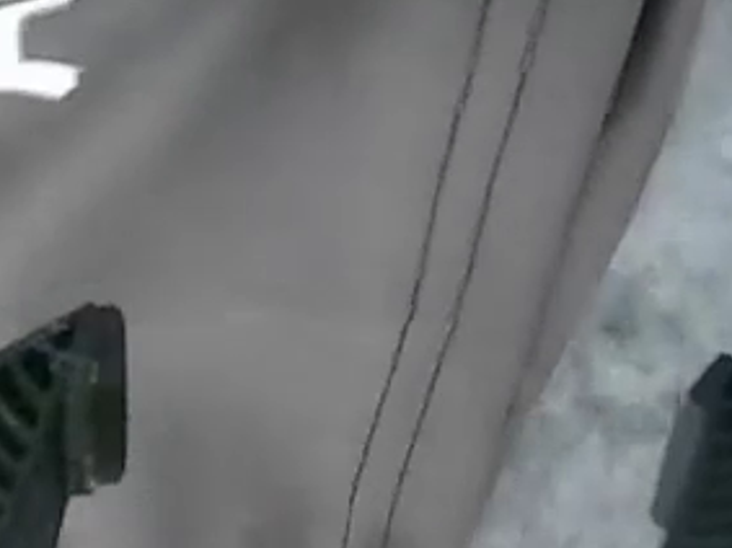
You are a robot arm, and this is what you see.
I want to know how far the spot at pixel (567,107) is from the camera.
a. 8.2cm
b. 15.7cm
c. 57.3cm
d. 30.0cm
b
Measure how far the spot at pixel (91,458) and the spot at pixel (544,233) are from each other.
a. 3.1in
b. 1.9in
a
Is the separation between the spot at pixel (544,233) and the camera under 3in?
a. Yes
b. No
b
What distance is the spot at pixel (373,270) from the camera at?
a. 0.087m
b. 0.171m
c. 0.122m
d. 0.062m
b
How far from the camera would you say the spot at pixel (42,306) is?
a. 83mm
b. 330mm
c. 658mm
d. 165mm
d
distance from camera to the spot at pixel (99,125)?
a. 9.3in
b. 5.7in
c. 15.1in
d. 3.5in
b
